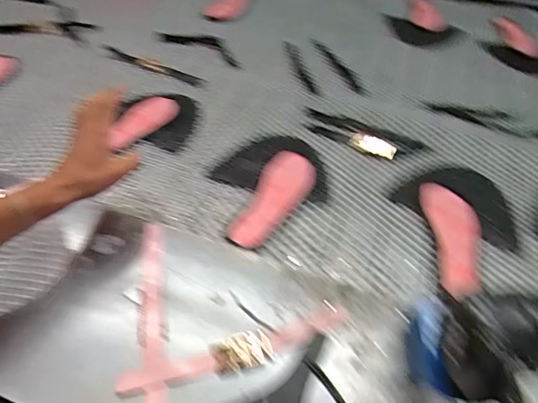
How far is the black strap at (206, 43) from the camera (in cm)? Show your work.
Endpoints: (157, 33), (239, 63)
Physical size ≈ 21.4 cm
Size in the image = √((239 - 157)² + (63 - 33)²) = 87 px
Focal length ≈ 410 px
Depth = focal length · physical size / size in the image = 410 · 21.4 / 87 = 100.9 cm
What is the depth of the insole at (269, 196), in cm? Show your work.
Endpoints: (301, 155), (245, 248)
Physical size ≈ 16.6 cm
Size in the image = √((301 - 245)² + (248 - 155)²) = 109 px
Depth = focal length · physical size / size in the image = 410 · 16.6 / 109 = 62.4 cm
